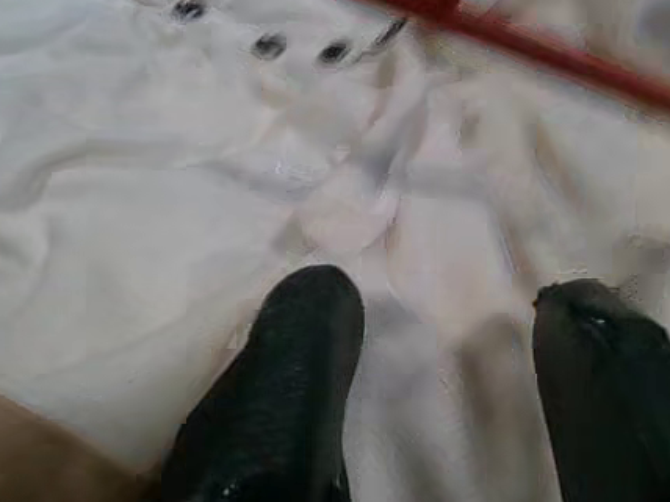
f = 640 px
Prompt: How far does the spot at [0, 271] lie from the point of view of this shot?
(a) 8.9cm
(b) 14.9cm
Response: (b) 14.9cm

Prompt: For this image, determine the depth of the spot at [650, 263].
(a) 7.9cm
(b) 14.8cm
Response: (b) 14.8cm

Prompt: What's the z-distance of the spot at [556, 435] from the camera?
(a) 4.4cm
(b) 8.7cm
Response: (b) 8.7cm

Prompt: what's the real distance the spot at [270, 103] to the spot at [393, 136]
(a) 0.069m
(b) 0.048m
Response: (b) 0.048m

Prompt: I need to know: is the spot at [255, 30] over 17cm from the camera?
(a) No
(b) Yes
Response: (b) Yes

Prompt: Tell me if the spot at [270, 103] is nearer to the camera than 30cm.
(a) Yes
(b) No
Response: (a) Yes

